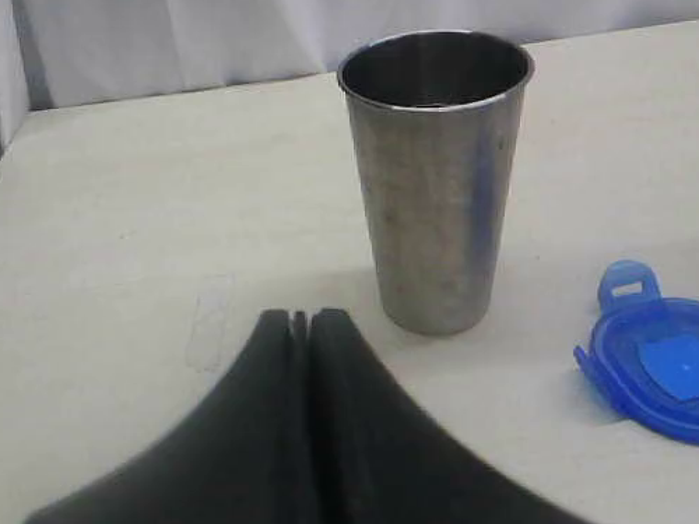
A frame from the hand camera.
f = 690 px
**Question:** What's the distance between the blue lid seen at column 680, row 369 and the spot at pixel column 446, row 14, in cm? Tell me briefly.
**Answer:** 44.0 cm or so.

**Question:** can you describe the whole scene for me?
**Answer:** a robot gripper's dark fingers point in from the bottom of the view over a pale, slightly marked table. a silver metal cup stands upright toward the back, and a blue plastic lid with a tab lies to the right, partly cut off by the edge of the photo. behind the table there's a light, whitish backdrop that looks like fabric.

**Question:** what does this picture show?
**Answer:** a shiny metal cup stands on a pale tabletop with a blue plastic lid to its right, and dark gripper fingers reach in from the bottom.

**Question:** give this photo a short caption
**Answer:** metal cup and blue lid on a table

